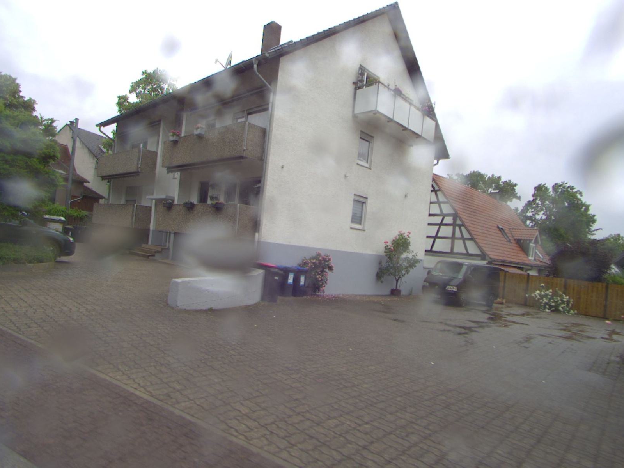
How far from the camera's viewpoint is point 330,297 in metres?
15.7

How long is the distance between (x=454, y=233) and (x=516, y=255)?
21.1 feet

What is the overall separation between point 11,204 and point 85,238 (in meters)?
19.0

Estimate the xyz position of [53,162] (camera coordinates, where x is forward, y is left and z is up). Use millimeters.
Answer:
(9322, 6369, 1696)

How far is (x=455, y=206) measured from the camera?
27701 mm

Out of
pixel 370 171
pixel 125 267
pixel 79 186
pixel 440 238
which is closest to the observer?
pixel 125 267

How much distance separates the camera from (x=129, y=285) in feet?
28.3

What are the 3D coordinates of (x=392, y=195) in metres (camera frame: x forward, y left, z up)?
(19.37, -4.01, 1.85)

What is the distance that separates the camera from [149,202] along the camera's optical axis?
21489 millimetres

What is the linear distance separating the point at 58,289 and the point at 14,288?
2.20ft

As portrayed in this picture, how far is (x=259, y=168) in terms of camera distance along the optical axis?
1490 centimetres

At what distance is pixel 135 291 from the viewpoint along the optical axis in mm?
7928

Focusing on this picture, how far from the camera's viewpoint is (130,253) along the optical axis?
20.1 meters

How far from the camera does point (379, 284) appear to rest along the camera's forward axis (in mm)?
18959

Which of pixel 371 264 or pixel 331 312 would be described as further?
pixel 371 264

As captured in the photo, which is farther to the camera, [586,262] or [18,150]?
[586,262]

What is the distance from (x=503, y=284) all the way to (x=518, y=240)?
32.5ft

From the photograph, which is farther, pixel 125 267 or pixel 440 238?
pixel 440 238

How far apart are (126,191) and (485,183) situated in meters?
57.0

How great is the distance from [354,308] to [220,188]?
7774 mm

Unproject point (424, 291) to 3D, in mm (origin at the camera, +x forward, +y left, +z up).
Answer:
(18734, -5436, -2702)

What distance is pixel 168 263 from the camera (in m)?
16.9

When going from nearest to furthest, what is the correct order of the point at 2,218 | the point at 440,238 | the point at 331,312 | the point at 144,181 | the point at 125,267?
the point at 2,218, the point at 331,312, the point at 125,267, the point at 144,181, the point at 440,238
